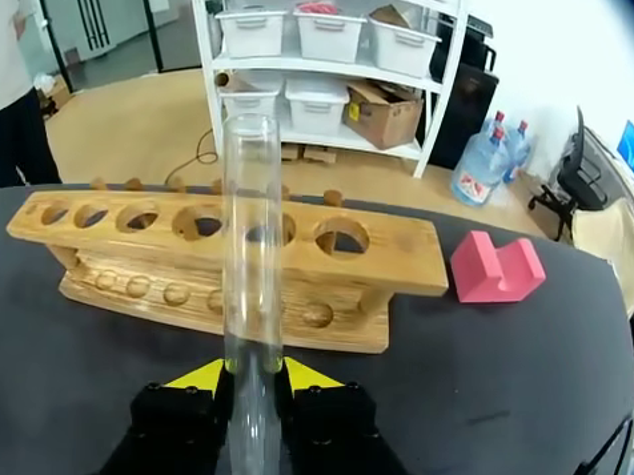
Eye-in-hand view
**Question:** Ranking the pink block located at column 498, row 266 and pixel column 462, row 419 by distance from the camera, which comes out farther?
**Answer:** The pink block located at column 498, row 266.

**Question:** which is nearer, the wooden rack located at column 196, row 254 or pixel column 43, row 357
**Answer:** Should be the wooden rack located at column 196, row 254.

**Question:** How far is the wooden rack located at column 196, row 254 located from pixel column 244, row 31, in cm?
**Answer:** Roughly 125 cm.

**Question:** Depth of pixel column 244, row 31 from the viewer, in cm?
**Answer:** It's 94 cm away.

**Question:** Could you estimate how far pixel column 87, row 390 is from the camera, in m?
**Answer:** It's about 0.12 m away.

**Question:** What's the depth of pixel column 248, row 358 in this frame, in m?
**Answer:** It's 0.09 m away.

